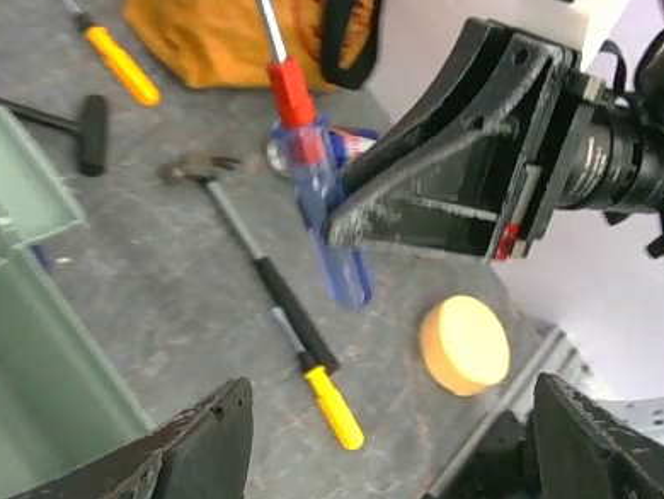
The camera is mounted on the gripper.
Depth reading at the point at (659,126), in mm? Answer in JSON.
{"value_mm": 324}
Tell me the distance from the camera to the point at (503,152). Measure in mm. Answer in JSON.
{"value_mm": 294}
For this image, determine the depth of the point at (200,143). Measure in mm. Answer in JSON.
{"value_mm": 676}
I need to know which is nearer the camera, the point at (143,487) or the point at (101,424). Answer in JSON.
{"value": "point at (143,487)"}
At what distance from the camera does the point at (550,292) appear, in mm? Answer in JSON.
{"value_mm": 899}
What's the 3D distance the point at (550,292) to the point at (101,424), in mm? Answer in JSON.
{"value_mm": 659}
